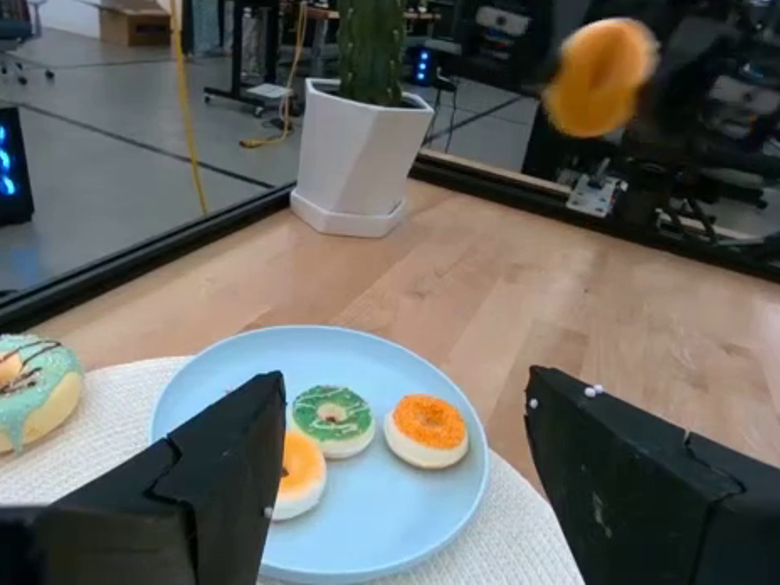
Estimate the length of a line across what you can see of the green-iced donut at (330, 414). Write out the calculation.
True span ~ 5.0 cm
Edge pixels: (303, 391), (366, 445)
Span in the image = sqrt((366 - 303)**2 + (445 - 391)**2) = 83 px
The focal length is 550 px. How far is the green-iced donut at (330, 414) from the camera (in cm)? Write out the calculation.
Depth = focal length * true span / span in the image = 550 * 5.0 / 83 = 33.1 cm
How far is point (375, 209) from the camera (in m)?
0.576
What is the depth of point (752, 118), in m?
0.291
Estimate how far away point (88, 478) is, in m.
0.280
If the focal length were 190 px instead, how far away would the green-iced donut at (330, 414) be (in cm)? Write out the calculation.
Depth = focal length * true span / span in the image = 190 * 5.0 / 83 = 11.4 cm
